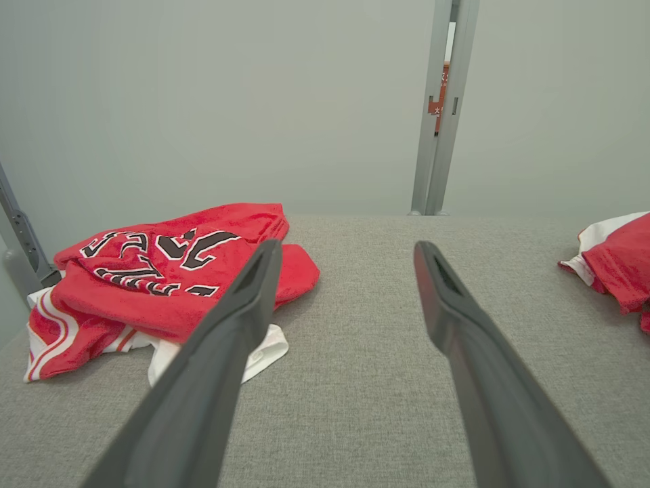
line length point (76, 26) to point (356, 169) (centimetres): 62
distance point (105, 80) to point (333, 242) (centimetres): 62
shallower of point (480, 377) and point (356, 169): point (480, 377)
